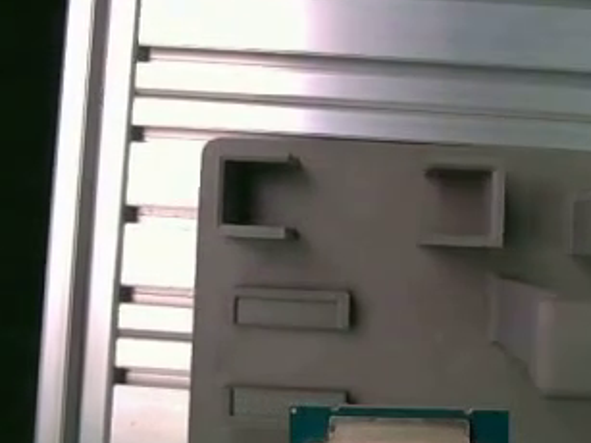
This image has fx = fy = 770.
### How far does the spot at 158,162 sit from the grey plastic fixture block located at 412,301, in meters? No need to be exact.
approximately 0.14 m

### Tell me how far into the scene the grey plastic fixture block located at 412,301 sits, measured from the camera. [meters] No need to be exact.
approximately 0.36 m

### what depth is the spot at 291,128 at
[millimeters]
approximately 376 mm

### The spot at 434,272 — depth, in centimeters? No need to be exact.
approximately 36 cm

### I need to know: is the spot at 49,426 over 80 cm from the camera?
nope

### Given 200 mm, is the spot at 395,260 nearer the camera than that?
nope

